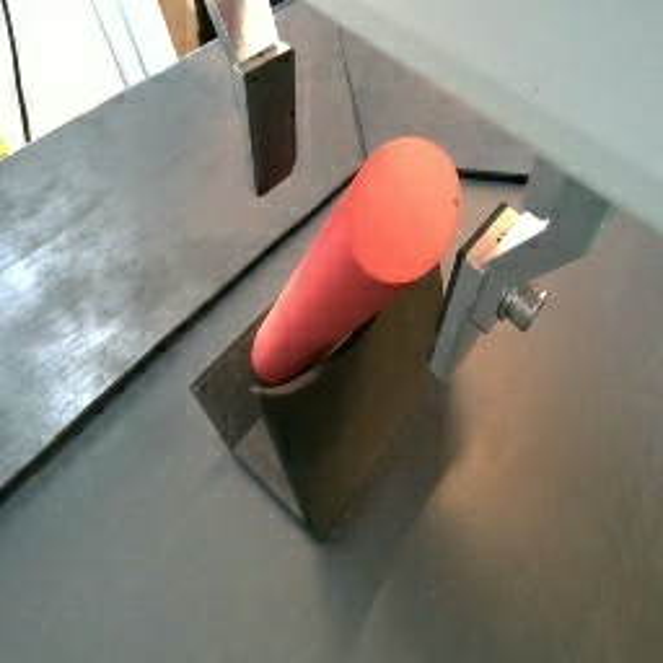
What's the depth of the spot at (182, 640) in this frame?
That's 18.7cm.
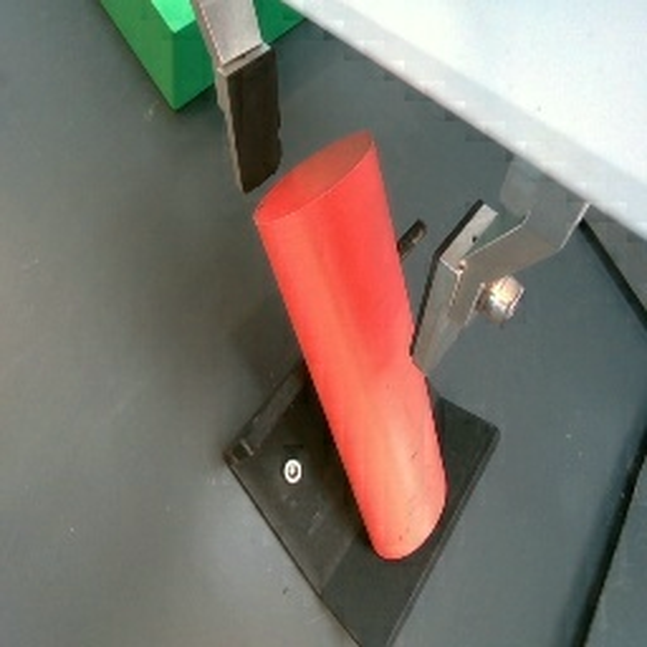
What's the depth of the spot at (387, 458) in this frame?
That's 17.6cm.
